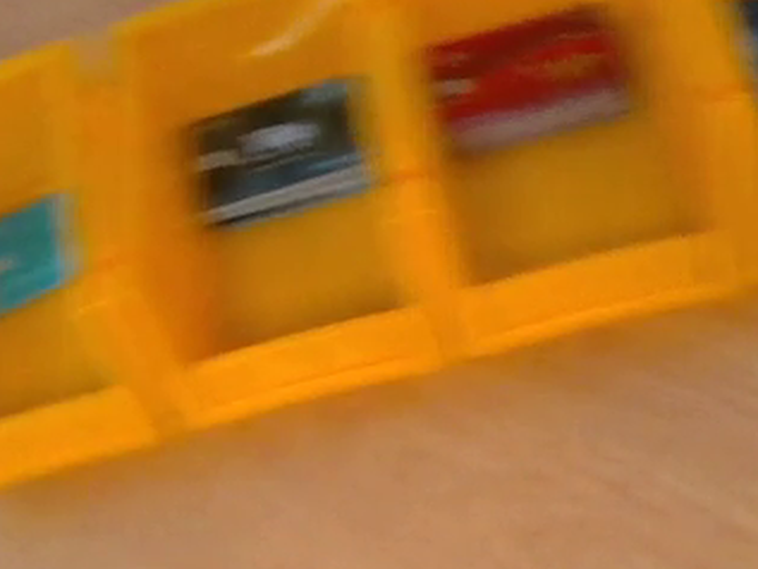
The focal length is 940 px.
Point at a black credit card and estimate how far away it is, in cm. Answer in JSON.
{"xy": [285, 154], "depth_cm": 44.5}
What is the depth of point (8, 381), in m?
0.456
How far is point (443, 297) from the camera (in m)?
0.362
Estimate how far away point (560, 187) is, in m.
0.426
